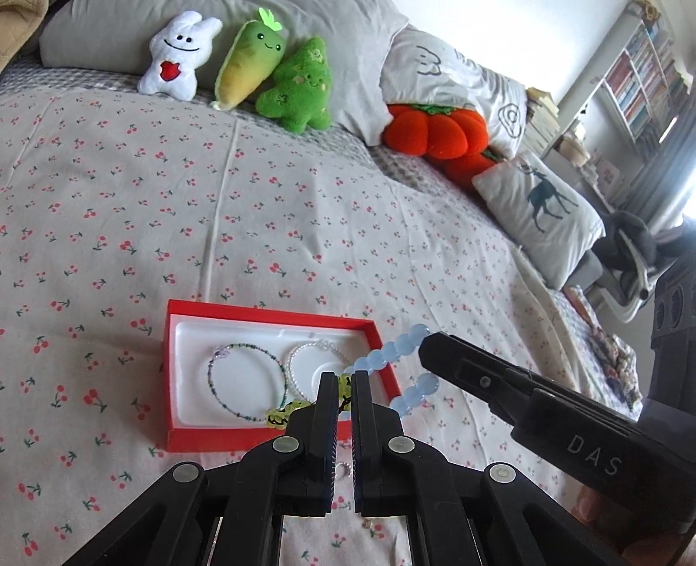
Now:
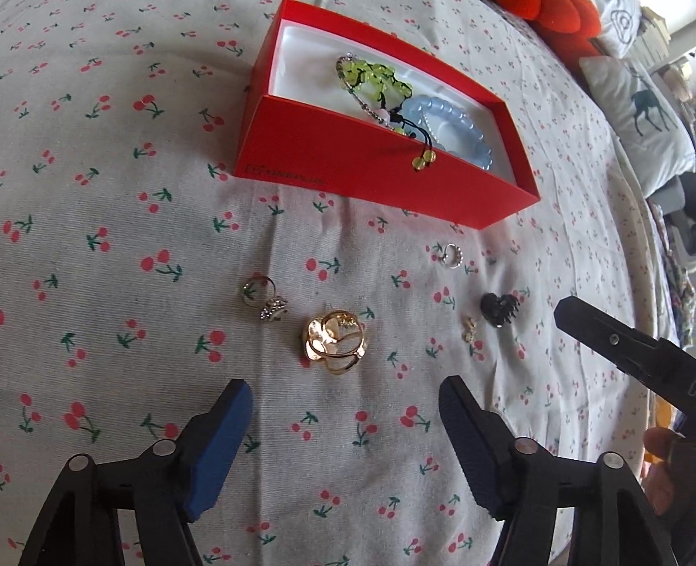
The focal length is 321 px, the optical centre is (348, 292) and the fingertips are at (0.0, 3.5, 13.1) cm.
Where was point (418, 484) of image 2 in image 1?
out of view
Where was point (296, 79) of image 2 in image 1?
[191, 388]
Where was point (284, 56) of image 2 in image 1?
[180, 360]
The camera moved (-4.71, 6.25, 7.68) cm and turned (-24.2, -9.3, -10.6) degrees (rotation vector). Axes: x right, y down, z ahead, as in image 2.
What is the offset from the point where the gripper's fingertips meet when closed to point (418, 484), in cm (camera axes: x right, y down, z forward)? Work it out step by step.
In image 1: out of view, so can't triangulate
Estimated depth: about 14.4 cm
Right of the camera: about 3.7 cm
Down from the camera: about 10.1 cm
Offset = (right, down, depth) - fingertips = (3.7, 10.1, 14.4) - (0.0, 3.5, 13.1) = (3.7, 6.6, 1.3) cm
If I closed now, would that point be between the fingertips? no
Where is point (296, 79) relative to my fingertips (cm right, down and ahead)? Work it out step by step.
In image 1: (191, 388)
Lens distortion: too large to triangulate
Estimated depth: about 13.1 cm
Right of the camera: about -2.6 cm
Down from the camera: about -10.5 cm
Offset = (right, down, depth) - fingertips = (-2.6, -10.5, 13.1) - (0.0, 3.5, 13.1) = (-2.6, -14.0, 0.0) cm
If I closed now, would that point be between the fingertips? no
